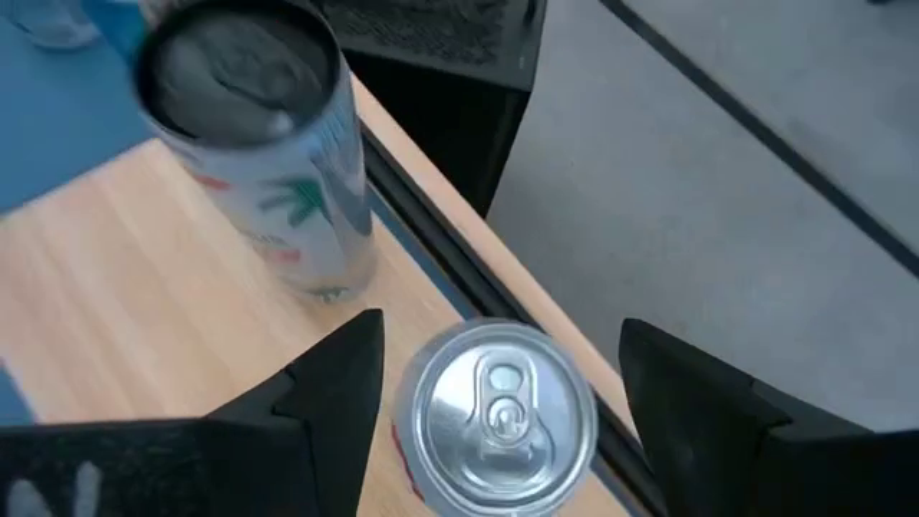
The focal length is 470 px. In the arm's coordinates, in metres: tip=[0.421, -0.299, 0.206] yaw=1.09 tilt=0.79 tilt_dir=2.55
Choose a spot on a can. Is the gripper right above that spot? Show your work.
Can: pixel (496, 407)
Spot straight below the gripper: (489, 367)
Error right in the image ≈ 0.002 m
Error up in the image ≈ -0.011 m
Image right, in the arm's axes = (cos(yaw), sin(yaw)) = (cos(1.09), sin(1.09)) = (0.462, 0.887)
Image up, in the arm's axes = (-sin(yaw), cos(yaw)) = (-0.887, 0.462)
Move = error right × image right + error up × image up = 0.002 × (0.462, 0.887) + (-0.011) × (-0.887, 0.462) = (0.011, -0.003) m
Target = tip + move = (0.421, -0.299) + (0.011, -0.003) = (0.432, -0.302) m
Distance to move = √(0.011² + (-0.003)²) = 0.011 m
Lined up (within 0.02 m)? 0.011 < 0.02, so yes
